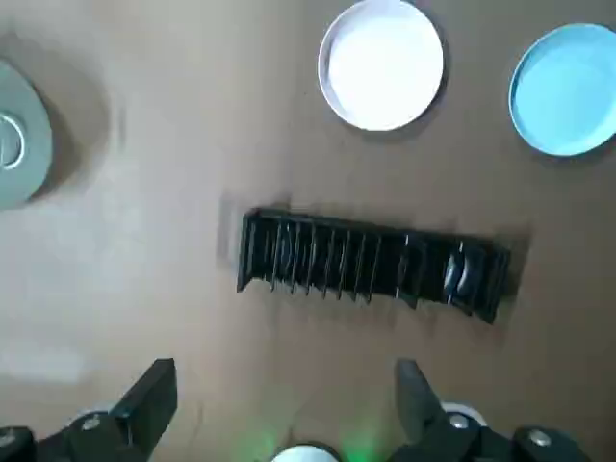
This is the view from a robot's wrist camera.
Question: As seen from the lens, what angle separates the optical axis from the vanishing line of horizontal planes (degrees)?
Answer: 79°

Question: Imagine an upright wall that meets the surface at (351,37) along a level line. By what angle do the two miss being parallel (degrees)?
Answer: 88°

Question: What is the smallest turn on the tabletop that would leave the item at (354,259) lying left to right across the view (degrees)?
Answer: 7°

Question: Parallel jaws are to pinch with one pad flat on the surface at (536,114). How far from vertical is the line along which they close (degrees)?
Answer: 1°

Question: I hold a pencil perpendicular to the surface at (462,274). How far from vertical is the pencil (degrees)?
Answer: 28°

